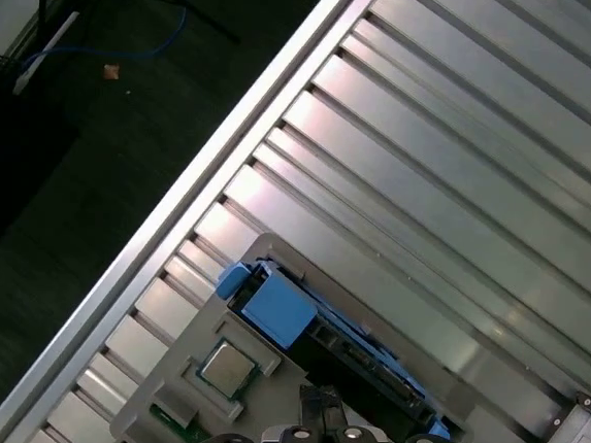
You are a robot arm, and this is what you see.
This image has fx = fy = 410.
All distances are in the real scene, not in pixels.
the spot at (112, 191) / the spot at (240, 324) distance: 94.3 cm.
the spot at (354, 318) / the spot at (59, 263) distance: 105.1 cm.
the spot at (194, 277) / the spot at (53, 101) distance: 109.1 cm.
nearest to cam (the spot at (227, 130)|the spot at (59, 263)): The spot at (227, 130).
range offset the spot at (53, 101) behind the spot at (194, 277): 82.1 cm.
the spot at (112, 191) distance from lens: 112.0 cm.
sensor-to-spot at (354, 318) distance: 32.0 cm.
